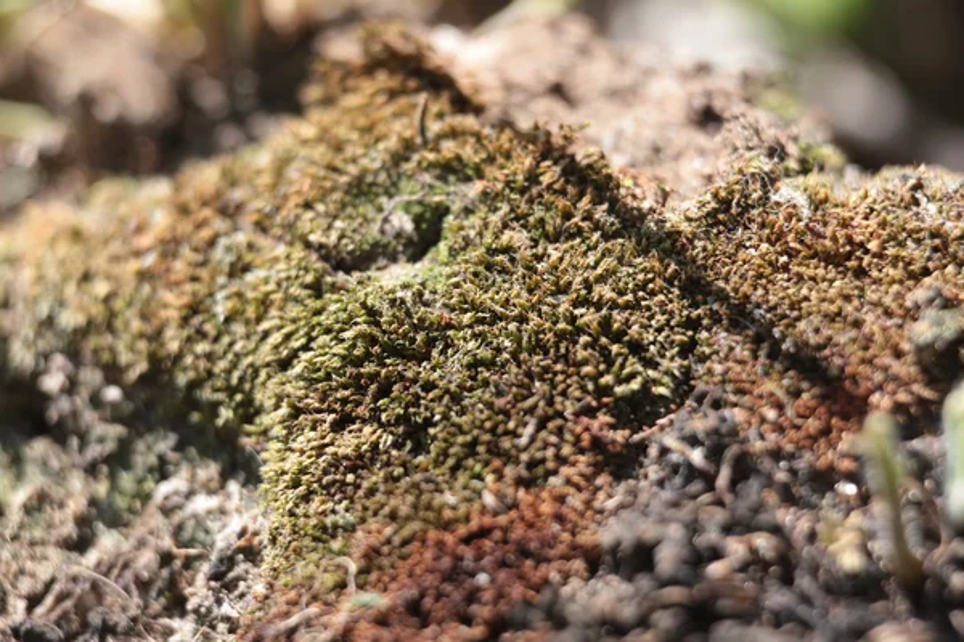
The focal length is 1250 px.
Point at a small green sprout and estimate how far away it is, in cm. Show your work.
Location: (889, 493)
Edges: (873, 413), (908, 586)
Apparent size = √((908 − 873)² + (586 − 413)²) = 177 px
Actual size ≈ 1.2 cm
Depth = focal length × actual size / apparent size = 1250 × 1.2 / 177 = 8.5 cm
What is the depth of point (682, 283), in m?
0.107
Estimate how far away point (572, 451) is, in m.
0.100
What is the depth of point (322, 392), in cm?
10.7
